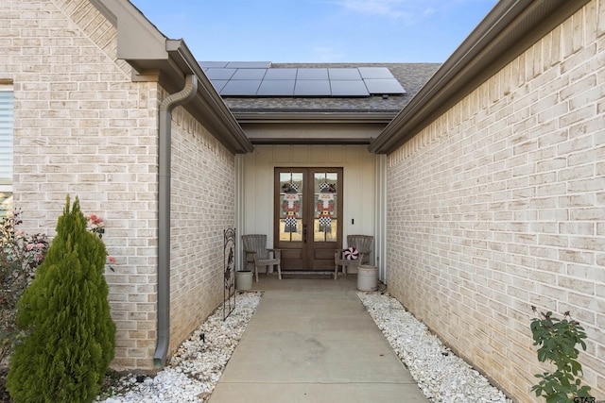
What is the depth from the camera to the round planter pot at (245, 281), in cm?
627.3
